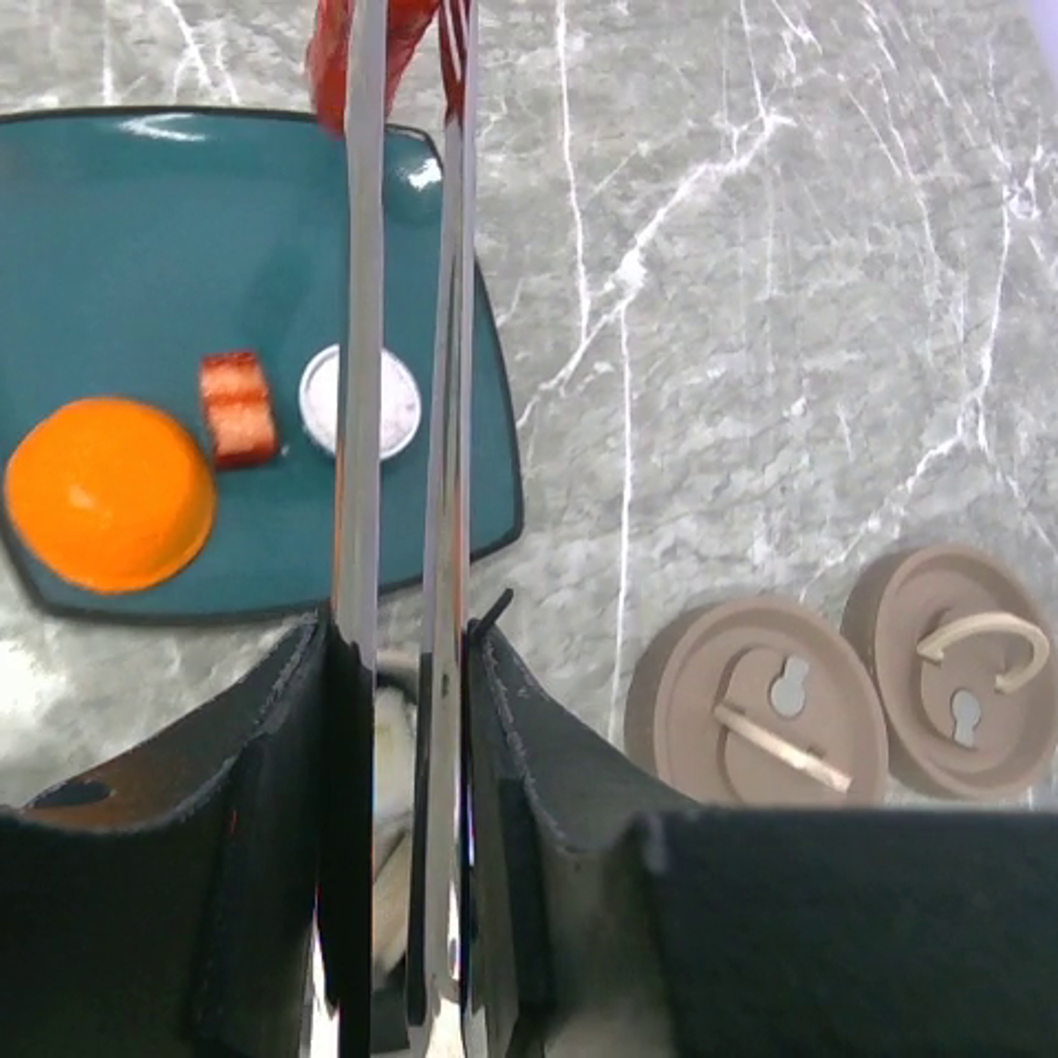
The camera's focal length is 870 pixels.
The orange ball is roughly 6.1 cm across.
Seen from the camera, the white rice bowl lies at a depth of 29.7 cm.
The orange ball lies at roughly 25.2 cm from the camera.
